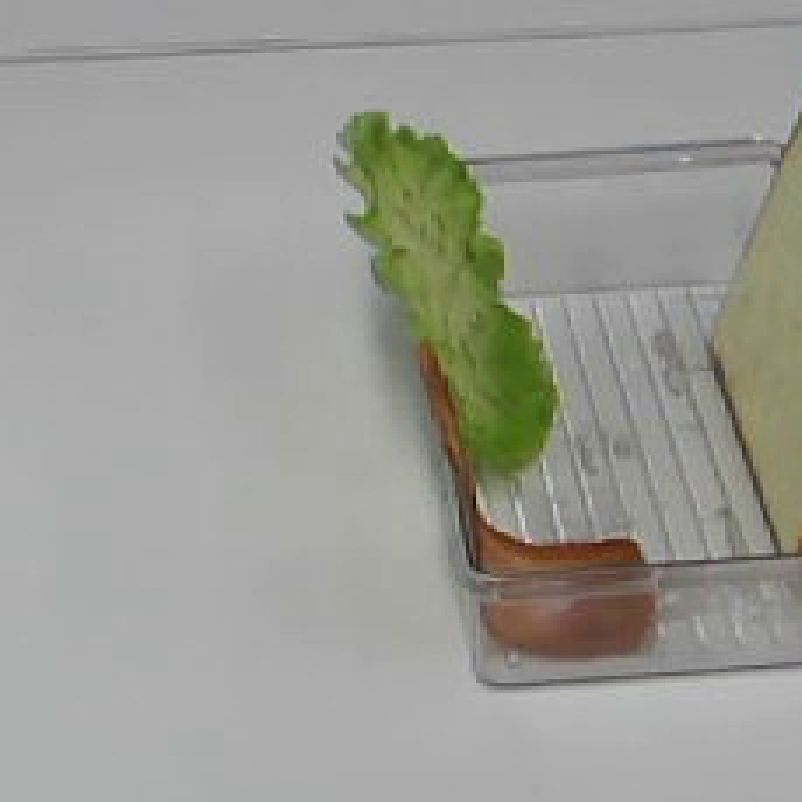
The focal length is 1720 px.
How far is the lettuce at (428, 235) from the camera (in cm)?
52.8
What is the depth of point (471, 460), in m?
0.54
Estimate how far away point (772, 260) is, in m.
0.53
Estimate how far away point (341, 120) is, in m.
0.67
